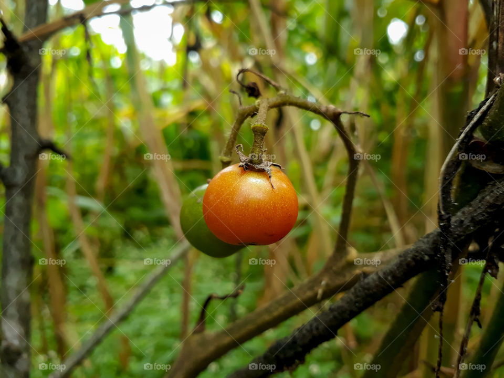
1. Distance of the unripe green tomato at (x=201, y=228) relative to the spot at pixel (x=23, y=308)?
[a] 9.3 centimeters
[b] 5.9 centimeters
[a]
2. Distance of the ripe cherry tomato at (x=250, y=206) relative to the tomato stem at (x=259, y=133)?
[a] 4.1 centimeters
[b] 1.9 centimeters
[b]
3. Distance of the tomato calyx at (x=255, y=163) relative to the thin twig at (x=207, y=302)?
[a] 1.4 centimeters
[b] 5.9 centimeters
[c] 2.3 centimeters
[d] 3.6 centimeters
[b]
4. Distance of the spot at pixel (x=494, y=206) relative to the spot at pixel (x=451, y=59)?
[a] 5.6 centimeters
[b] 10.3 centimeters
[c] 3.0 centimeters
[b]
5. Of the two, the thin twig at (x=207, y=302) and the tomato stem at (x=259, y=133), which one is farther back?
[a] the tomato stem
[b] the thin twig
[b]
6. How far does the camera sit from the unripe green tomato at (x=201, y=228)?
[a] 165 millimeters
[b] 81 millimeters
[a]
